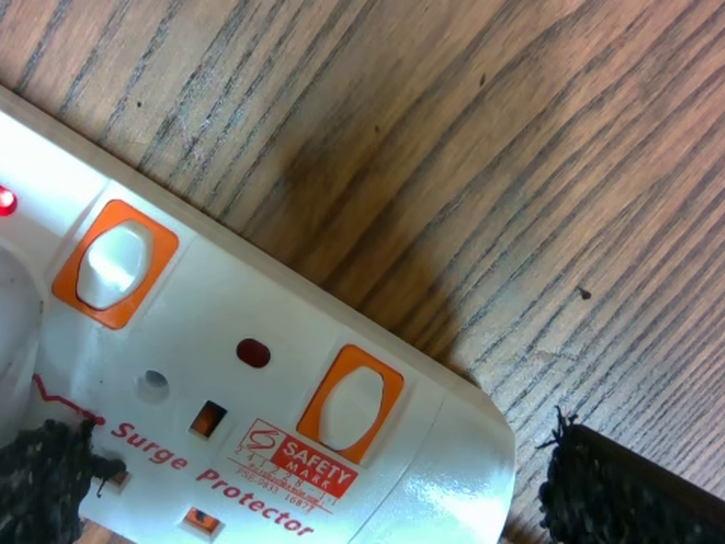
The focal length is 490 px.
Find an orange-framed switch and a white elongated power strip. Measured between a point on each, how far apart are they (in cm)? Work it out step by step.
Orange-framed switch: at (129, 236), depth: about 9.5 cm
White elongated power strip: at (296, 432), depth: about 10.2 cm
Gap in the image plane: about 5.2 cm
Depth gap = 10.2 - 9.5 = 0.7 cm
Straight-line distance = sqrt(gap in the image plane^2 + depth gap^2) = sqrt(5.2^2 + 0.7^2) = 5.2 cm
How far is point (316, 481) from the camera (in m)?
0.103
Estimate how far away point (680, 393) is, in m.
0.129
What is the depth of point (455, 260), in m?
0.119
